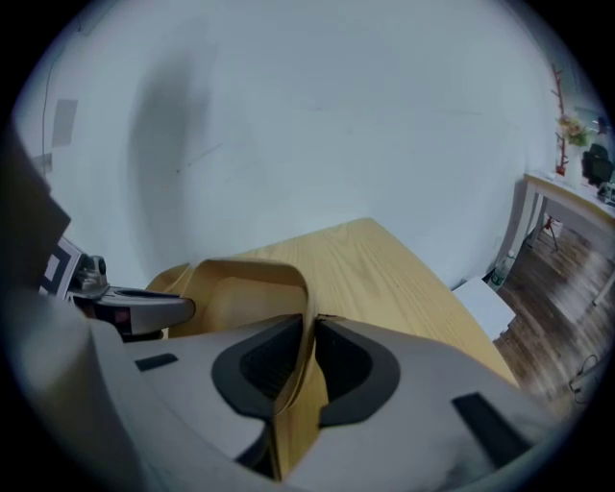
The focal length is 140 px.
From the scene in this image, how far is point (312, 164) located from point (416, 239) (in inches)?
13.85

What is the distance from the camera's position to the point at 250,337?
0.217 feet

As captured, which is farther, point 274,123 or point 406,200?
point 406,200

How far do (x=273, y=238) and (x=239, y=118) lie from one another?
0.878 feet

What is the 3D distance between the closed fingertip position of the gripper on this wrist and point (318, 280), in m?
0.104

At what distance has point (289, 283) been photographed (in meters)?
0.139

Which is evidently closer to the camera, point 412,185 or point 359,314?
point 359,314

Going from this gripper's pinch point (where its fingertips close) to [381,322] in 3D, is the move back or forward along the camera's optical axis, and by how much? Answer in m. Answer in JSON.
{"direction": "forward", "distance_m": 0.023}

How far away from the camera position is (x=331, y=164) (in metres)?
0.268

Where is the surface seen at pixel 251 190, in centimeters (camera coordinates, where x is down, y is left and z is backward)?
(-11.3, 11.7, -28.4)

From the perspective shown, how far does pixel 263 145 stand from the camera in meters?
0.243

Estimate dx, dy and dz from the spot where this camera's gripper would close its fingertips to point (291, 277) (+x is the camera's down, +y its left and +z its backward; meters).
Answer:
(-0.022, 0.008, -0.029)

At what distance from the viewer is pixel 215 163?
0.819ft

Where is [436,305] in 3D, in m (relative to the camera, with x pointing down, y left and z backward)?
(0.066, -0.141, -0.119)

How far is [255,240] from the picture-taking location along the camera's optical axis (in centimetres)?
34.0

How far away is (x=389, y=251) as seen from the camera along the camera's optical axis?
21.4 cm

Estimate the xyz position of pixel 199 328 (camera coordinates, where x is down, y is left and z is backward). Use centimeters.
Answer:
(11.1, 14.2, -14.9)

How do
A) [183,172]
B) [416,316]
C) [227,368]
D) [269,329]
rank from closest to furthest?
[227,368]
[269,329]
[416,316]
[183,172]

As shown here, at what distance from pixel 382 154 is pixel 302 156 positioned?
171 mm

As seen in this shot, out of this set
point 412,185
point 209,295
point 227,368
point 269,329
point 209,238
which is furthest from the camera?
point 209,238

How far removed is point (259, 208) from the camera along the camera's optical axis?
30.3 cm

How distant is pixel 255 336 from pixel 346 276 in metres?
0.156

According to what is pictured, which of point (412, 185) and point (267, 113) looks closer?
point (267, 113)

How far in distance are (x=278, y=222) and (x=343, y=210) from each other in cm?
15.0

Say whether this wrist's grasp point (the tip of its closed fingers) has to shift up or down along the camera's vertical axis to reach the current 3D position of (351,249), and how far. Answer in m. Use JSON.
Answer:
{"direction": "up", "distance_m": 0.044}

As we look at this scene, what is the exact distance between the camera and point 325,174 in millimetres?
277

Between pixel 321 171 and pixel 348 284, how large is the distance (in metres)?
0.221
